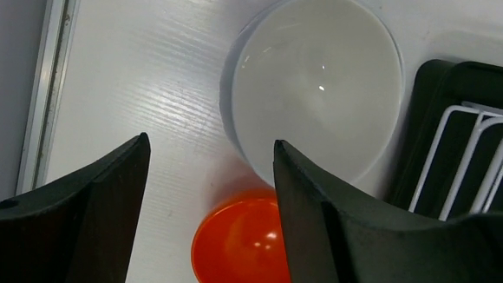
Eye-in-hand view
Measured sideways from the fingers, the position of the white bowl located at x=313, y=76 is 8cm right.
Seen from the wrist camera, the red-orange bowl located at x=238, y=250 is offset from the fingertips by 2cm right.
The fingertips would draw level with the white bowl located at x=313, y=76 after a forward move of 11cm.
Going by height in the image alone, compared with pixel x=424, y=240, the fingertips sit higher.
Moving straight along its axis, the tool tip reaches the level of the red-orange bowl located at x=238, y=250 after 1cm.
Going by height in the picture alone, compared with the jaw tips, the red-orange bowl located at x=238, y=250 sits lower.
